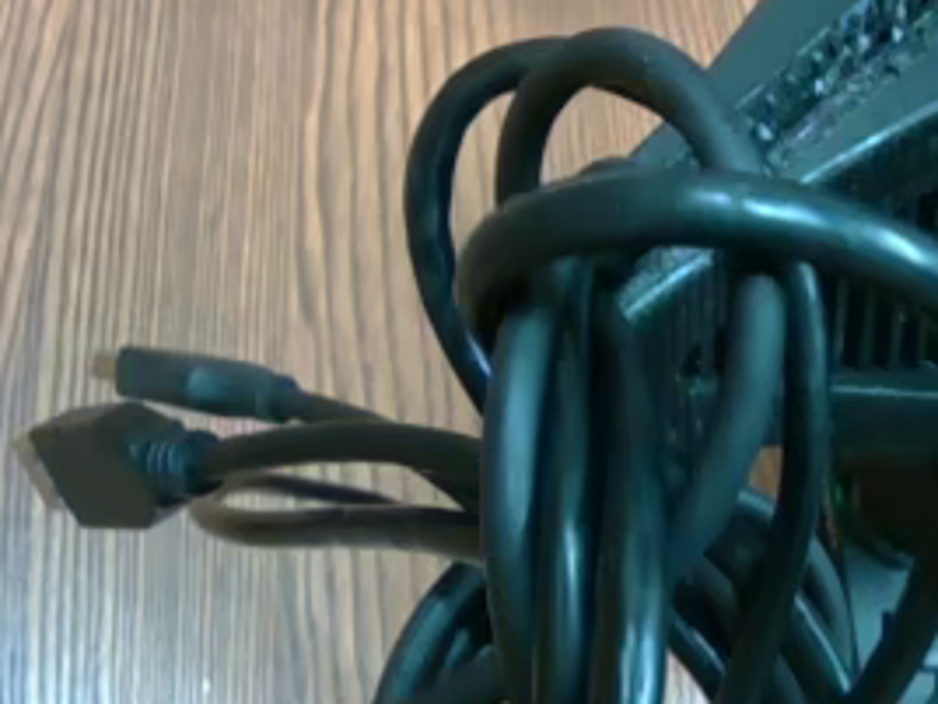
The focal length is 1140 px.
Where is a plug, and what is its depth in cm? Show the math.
Position in the image: (110, 453)
Edges: (113, 404), (113, 527)
Size in pixels = 527 - 404 = 123 px
Real size ≈ 1.5 cm
Depth = focal length × real size / size in pixels = 1140 × 1.5 / 123 = 13.9 cm
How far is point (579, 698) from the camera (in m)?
0.08
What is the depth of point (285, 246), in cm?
43.6
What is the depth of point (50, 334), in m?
0.40
